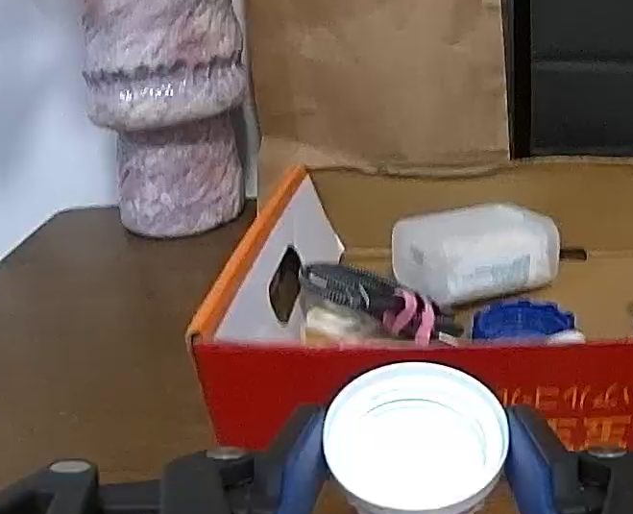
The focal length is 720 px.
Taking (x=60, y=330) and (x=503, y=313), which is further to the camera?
(x=60, y=330)

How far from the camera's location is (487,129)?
54.7cm

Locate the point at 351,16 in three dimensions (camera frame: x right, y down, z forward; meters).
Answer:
(0.024, -0.189, 0.544)

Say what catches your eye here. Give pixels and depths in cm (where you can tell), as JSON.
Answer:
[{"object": "clear plastic bottle", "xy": [475, 250]}, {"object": "brown paper bag", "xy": [370, 27], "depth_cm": 54.1}, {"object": "white ribbed screw cap", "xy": [417, 440], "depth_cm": 14.0}, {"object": "blue cap", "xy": [523, 320], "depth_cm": 36.7}]

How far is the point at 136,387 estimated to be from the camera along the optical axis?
390 millimetres

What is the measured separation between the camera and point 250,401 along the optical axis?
29.0 centimetres

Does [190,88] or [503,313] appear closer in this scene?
[503,313]

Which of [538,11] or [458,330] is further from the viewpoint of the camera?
[538,11]

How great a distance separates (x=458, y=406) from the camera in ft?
0.475

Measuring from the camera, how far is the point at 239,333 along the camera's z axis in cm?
32.2

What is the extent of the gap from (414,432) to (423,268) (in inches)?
11.20

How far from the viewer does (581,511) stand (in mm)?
95

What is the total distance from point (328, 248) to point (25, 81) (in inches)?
15.92

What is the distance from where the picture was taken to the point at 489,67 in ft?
1.749

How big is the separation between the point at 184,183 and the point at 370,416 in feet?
1.482

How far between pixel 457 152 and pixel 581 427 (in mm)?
323

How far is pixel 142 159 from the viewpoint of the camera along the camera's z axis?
56.6 cm

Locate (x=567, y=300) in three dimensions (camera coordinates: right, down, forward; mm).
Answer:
(155, 27, 427)
